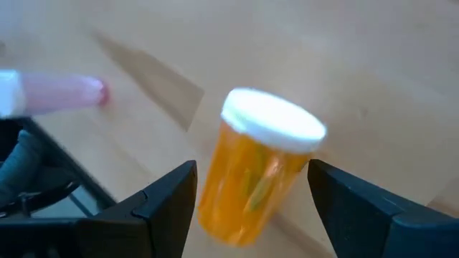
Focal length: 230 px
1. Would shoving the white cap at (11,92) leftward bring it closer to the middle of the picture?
no
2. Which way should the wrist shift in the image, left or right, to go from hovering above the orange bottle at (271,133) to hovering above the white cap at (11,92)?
left
